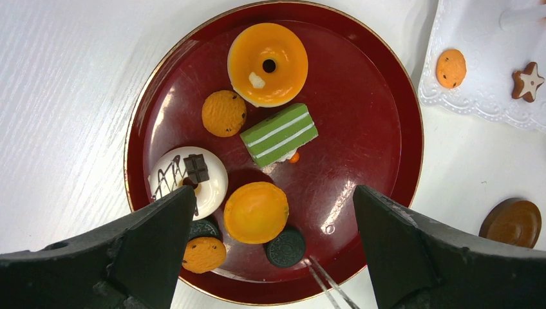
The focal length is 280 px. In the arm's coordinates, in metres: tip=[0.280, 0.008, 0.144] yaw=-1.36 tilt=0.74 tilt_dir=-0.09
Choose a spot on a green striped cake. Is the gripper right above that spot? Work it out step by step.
Green striped cake: at (273, 138)
Spot straight below the gripper: (240, 151)
Error right in the picture ≈ 0.028 m
Error up in the picture ≈ 0.015 m
Picture right, in the arm's axes = (cos(yaw), sin(yaw)) = (cos(-1.36), sin(-1.36)) = (0.209, -0.978)
Picture up, in the arm's axes = (-sin(yaw), cos(yaw)) = (0.978, 0.209)
Move = error right * picture right + error up * picture up = 0.028 * (0.209, -0.978) + 0.015 * (0.978, 0.209) = (0.021, -0.024) m
Target = tip + move = (0.280, 0.008) + (0.021, -0.024) = (0.301, -0.016) m
Length of the move = sqrt(0.021^2 + (-0.024)^2) = 0.032 m
Lined up (within 0.02 m)? 0.032 >= 0.02, so no
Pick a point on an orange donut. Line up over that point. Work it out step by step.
Orange donut: at (268, 64)
Spot straight below the gripper: (240, 151)
Error right in the picture ≈ 0.023 m
Error up in the picture ≈ 0.079 m
Picture right, in the arm's axes = (cos(yaw), sin(yaw)) = (cos(-1.36), sin(-1.36)) = (0.209, -0.978)
Picture up, in the arm's axes = (-sin(yaw), cos(yaw)) = (0.978, 0.209)
Move = error right * picture right + error up * picture up = 0.023 * (0.209, -0.978) + 0.079 * (0.978, 0.209) = (0.082, -0.006) m
Target = tip + move = (0.280, 0.008) + (0.082, -0.006) = (0.362, 0.002) m
Length of the move = sqrt(0.082^2 + (-0.006)^2) = 0.082 m
Lined up before moving (within 0.02 m)? 0.082 >= 0.02, so no
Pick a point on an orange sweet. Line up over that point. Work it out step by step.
Orange sweet: at (256, 204)
Spot straight below the gripper: (240, 151)
Error right in the picture ≈ 0.010 m
Error up in the picture ≈ -0.047 m
Picture right, in the arm's axes = (cos(yaw), sin(yaw)) = (cos(-1.36), sin(-1.36)) = (0.209, -0.978)
Picture up, in the arm's axes = (-sin(yaw), cos(yaw)) = (0.978, 0.209)
Move = error right * picture right + error up * picture up = 0.010 * (0.209, -0.978) + (-0.047) * (0.978, 0.209) = (-0.044, -0.020) m
Target = tip + move = (0.280, 0.008) + (-0.044, -0.020) = (0.236, -0.012) m
Length of the move = sqrt((-0.044)^2 + (-0.020)^2) = 0.048 m
Lined up before moving (within 0.02 m)? 0.048 >= 0.02, so no
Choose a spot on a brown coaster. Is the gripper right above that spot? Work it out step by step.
Brown coaster: at (512, 222)
Spot straight below the gripper: (240, 151)
Error right in the picture ≈ 0.395 m
Error up in the picture ≈ -0.126 m
Picture right, in the arm's axes = (cos(yaw), sin(yaw)) = (cos(-1.36), sin(-1.36)) = (0.209, -0.978)
Picture up, in the arm's axes = (-sin(yaw), cos(yaw)) = (0.978, 0.209)
Move = error right * picture right + error up * picture up = 0.395 * (0.209, -0.978) + (-0.126) * (0.978, 0.209) = (-0.041, -0.413) m
Target = tip + move = (0.280, 0.008) + (-0.041, -0.413) = (0.239, -0.405) m
Length of the move = sqrt((-0.041)^2 + (-0.413)^2) = 0.415 m
Lined up (within 0.02 m)? 0.415 >= 0.02, so no
